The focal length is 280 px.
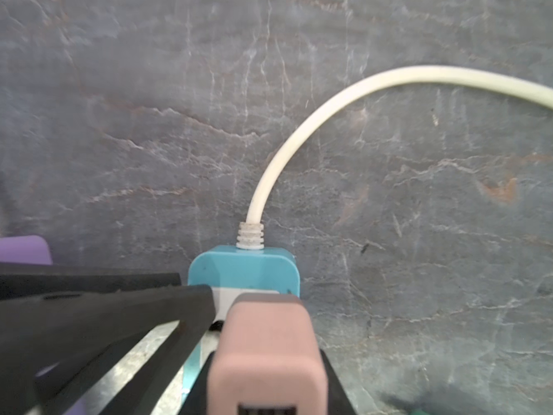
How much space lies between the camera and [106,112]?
6.14 inches

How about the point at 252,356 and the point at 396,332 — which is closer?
the point at 252,356

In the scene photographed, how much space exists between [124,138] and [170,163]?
30 mm

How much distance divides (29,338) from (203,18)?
0.536 feet

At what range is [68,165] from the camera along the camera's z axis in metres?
0.15

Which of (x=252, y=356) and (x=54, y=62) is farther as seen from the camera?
(x=54, y=62)

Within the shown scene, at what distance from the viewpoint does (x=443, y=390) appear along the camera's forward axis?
0.15m

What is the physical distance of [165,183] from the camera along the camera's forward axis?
0.503 feet

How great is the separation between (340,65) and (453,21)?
6.5cm

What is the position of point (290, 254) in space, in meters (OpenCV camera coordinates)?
(0.007, 0.023, 0.146)

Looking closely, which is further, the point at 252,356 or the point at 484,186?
the point at 484,186

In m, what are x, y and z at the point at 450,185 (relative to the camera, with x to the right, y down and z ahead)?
(0.091, -0.011, 0.153)

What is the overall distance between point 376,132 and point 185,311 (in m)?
0.13

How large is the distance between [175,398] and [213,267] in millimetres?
55

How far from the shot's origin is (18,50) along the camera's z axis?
15.9 cm

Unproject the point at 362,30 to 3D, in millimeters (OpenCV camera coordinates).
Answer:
(48, -92, 158)

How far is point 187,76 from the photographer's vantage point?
15.7cm

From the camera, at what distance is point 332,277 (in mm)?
150

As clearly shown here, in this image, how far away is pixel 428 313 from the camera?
14.9 centimetres

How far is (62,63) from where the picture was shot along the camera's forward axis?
0.16m

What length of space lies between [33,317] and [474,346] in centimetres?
18.5
